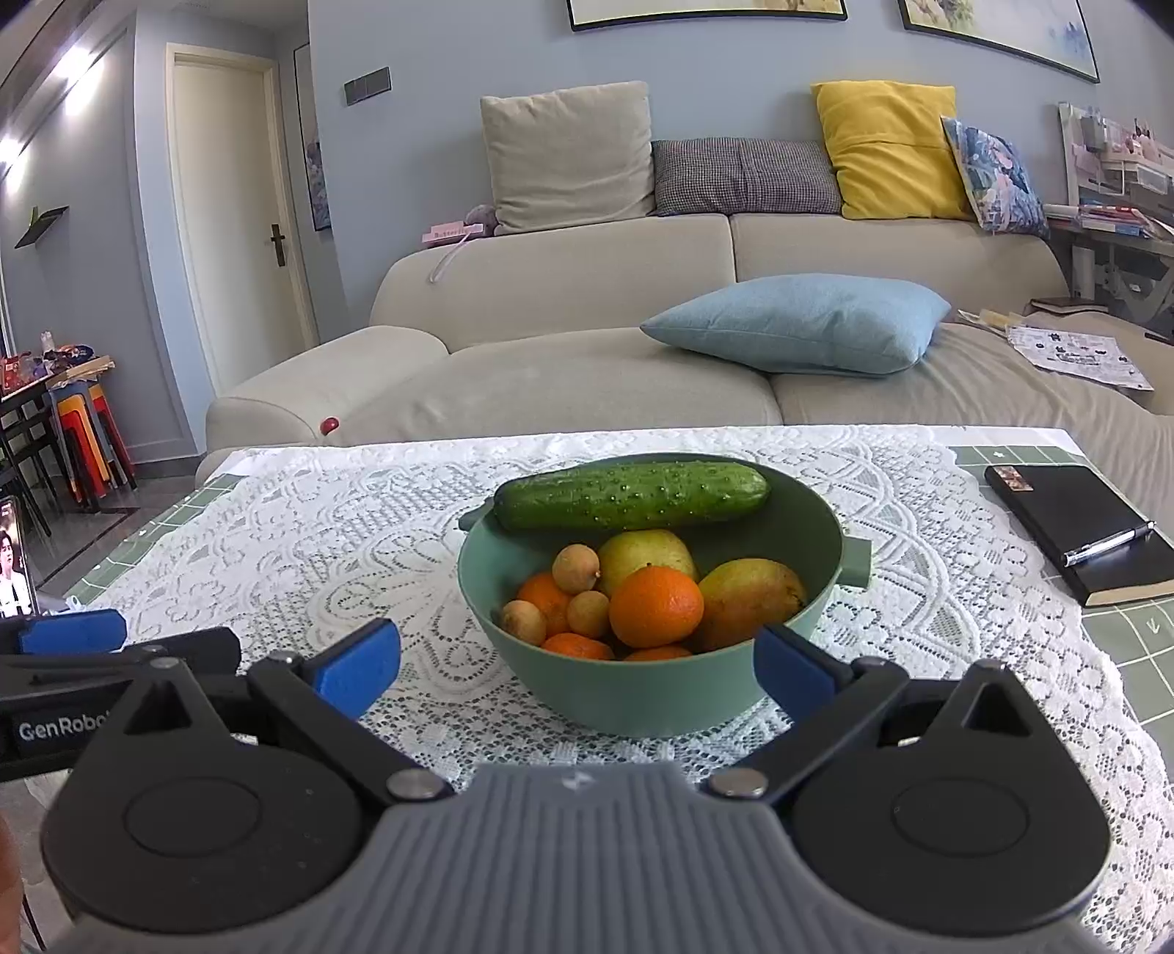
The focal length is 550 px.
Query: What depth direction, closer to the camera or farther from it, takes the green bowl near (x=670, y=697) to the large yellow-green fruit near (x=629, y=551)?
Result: farther
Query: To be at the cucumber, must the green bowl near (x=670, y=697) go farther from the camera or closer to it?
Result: farther
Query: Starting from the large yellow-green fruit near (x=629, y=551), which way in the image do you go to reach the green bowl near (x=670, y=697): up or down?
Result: down
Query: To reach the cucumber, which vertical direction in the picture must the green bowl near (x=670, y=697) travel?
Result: up
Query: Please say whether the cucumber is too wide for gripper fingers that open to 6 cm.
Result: no
